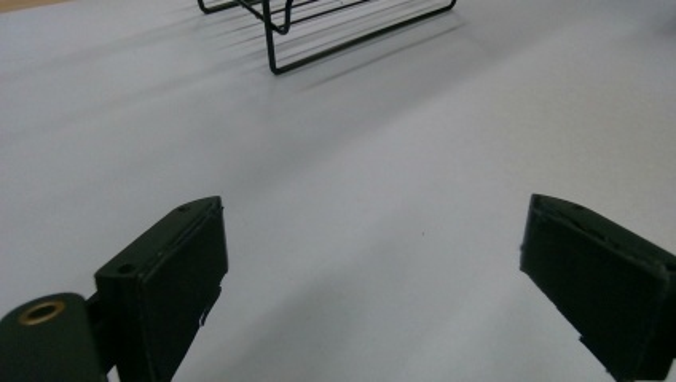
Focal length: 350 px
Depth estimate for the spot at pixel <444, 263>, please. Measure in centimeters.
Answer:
Around 15.8 centimeters.
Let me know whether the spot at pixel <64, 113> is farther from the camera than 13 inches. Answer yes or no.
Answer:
No.
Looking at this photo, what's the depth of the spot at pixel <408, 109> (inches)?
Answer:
Around 8.9 inches.
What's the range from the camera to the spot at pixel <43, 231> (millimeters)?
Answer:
Around 155 millimeters.
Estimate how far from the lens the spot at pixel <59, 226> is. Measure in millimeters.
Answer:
Around 157 millimeters.
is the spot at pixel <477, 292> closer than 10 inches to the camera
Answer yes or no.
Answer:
Yes.
